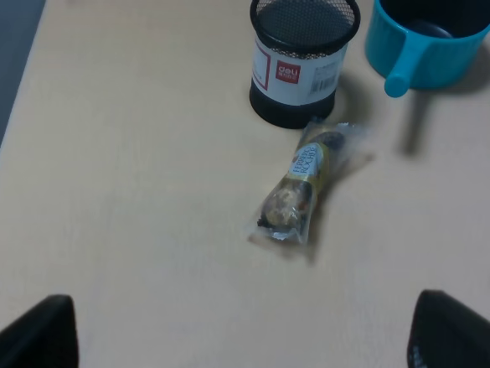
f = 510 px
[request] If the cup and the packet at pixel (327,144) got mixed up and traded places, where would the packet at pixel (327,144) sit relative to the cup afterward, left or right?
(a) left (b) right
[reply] (b) right
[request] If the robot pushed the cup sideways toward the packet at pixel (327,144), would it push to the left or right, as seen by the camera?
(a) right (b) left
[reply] (b) left
